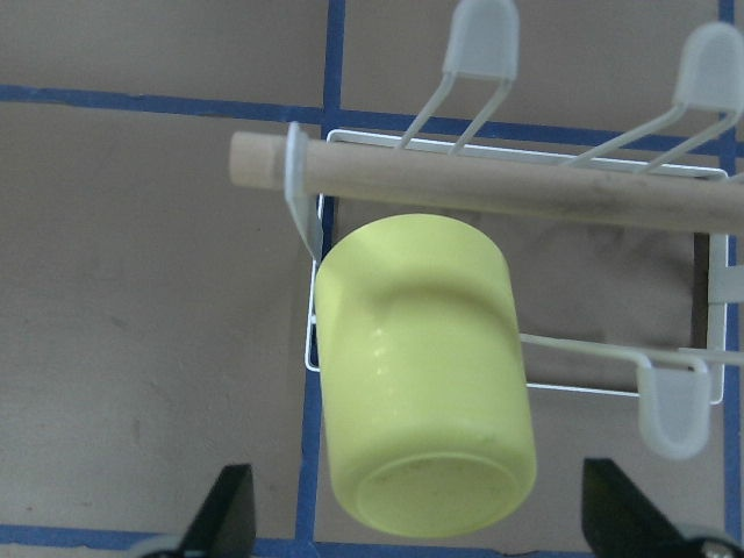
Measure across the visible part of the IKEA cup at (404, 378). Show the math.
True size ≈ 6.4 cm
Endpoints: (322, 389), (523, 363)
Apparent size = √((523 - 322)² + (389 - 363)²) = 203 px
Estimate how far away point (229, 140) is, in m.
0.304
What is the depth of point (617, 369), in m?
0.303
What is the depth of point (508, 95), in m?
0.312
